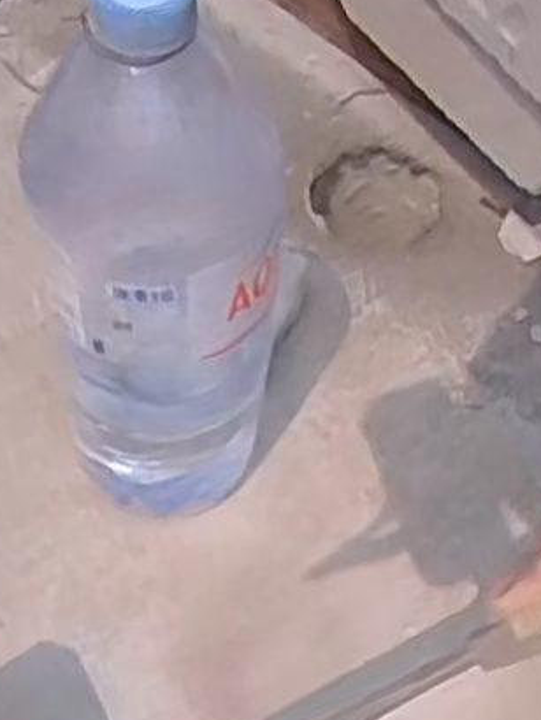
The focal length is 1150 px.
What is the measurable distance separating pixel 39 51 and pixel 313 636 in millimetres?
408

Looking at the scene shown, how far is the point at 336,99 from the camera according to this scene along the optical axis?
2.389 ft

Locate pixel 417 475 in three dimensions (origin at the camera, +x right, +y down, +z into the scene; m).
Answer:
(0.077, 0.060, 0.613)

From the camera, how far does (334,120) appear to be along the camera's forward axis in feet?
2.361

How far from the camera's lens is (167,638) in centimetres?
56.6

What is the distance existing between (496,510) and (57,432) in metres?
0.231

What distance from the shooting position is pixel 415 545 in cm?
59.4

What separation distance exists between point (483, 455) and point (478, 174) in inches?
7.13

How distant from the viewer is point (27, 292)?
0.648m

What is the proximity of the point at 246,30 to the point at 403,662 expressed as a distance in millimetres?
412

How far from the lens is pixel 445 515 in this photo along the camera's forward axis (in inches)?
23.71

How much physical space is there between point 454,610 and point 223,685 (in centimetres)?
11.7

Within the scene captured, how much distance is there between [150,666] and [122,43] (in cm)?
33.2

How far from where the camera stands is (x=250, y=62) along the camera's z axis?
2.395 ft

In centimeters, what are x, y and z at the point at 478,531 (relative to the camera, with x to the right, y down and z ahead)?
(10.6, 8.6, 59.7)

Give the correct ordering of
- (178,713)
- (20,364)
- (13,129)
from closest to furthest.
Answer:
(178,713)
(20,364)
(13,129)

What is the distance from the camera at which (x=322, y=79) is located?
2.409 ft

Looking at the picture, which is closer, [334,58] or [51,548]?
[51,548]

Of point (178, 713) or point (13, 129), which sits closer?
point (178, 713)

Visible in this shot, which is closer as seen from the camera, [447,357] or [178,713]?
[178,713]

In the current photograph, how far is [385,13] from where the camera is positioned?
641 millimetres

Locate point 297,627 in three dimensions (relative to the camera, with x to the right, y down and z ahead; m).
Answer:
(0.014, 0.128, 0.573)

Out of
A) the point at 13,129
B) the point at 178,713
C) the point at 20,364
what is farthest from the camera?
the point at 13,129
